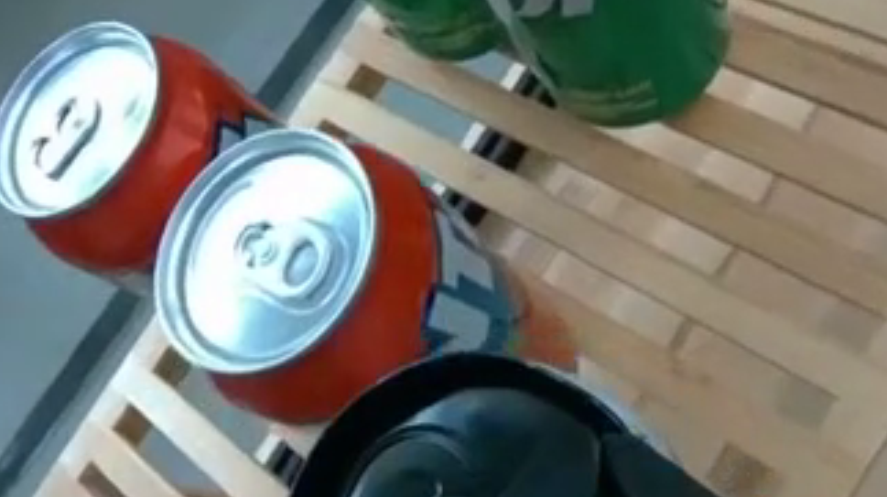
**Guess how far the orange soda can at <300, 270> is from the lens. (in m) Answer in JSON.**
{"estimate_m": 0.179}

